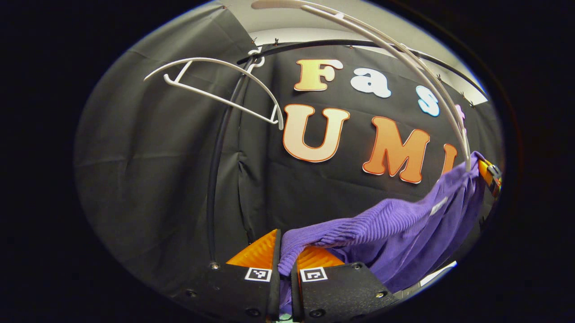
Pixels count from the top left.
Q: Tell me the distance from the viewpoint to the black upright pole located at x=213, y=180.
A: approximately 27.9 cm
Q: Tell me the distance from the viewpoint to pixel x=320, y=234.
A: approximately 10.6 cm
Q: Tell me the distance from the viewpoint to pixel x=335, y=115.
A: approximately 65.0 cm
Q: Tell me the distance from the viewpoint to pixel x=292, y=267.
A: approximately 7.2 cm
